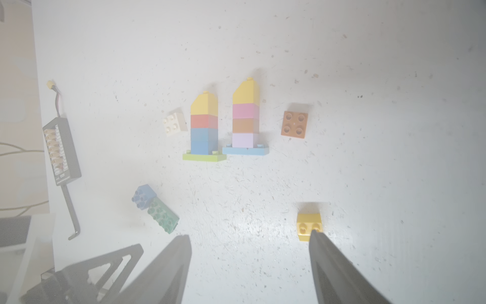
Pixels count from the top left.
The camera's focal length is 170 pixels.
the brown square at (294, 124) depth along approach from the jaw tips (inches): 6.2
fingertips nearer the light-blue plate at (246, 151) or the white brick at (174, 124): light-blue plate
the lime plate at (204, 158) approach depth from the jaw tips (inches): 6.5
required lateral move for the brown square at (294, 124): right
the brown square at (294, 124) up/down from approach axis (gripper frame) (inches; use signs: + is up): +0.5
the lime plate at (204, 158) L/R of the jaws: left
